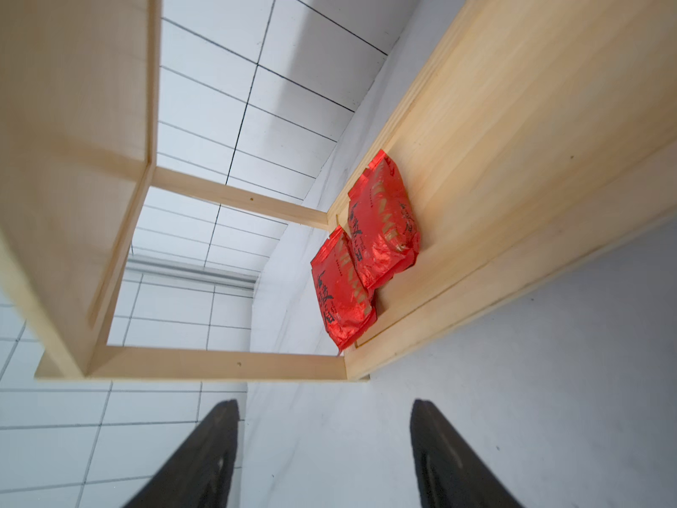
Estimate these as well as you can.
### The surface at (615,101) nearer to the lens than the surface at (337,59)?
A: No
B: Yes
B

### Depth estimate for the surface at (400,230), please.
A: 0.191 m
B: 0.021 m
C: 0.043 m
D: 0.091 m
A

### What is the true 3D distance from the surface at (376,65) to the surface at (213,465)?
A: 1.268 m
B: 0.724 m
C: 0.236 m
D: 0.413 m
D

### Camera-to-surface at (518,247) range?
A: 0.076 m
B: 0.041 m
C: 0.022 m
D: 0.140 m
D

### what is distance between the surface at (332,313) and the surface at (400,230)
A: 0.063 m
B: 0.094 m
C: 0.042 m
D: 0.028 m
B

### Camera distance of the surface at (376,65)?
A: 0.368 m
B: 0.569 m
C: 0.880 m
D: 0.238 m
A

### Tell me the distance from the viewpoint to the surface at (332,313).
A: 0.244 m
B: 0.349 m
A

### What's the camera's distance to the surface at (213,465)?
A: 0.074 m
B: 0.046 m
C: 0.029 m
A

